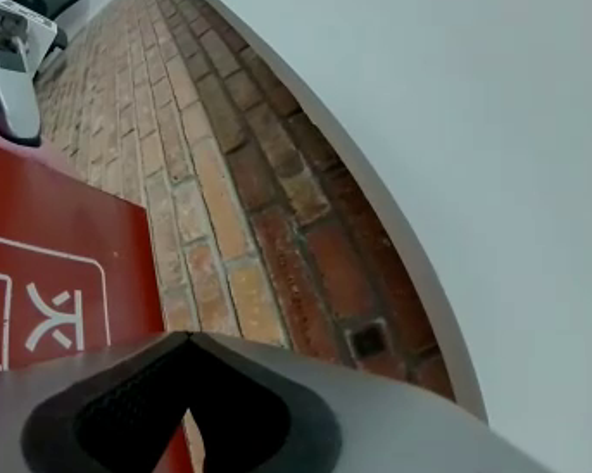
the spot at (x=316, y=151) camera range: 37.8 cm
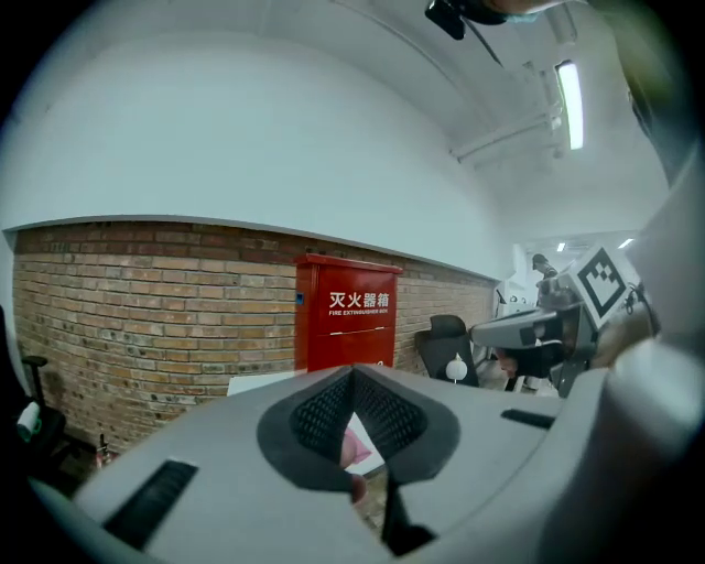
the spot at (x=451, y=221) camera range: 134.0 cm
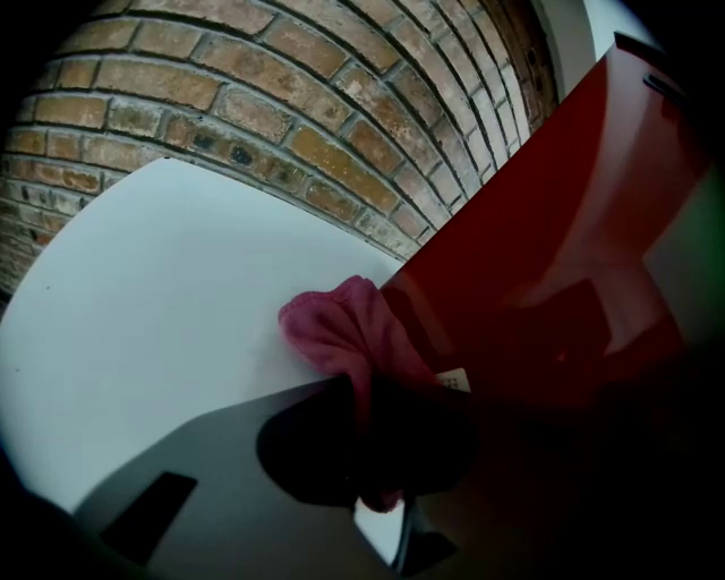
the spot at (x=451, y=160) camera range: 28.3 cm
